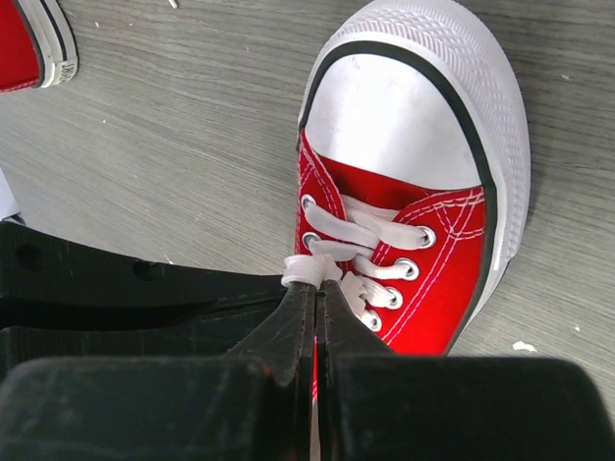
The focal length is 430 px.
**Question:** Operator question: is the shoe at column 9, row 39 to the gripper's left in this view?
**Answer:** yes

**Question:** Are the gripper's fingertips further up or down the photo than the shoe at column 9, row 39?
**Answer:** down

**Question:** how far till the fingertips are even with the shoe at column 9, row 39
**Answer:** 17.8cm

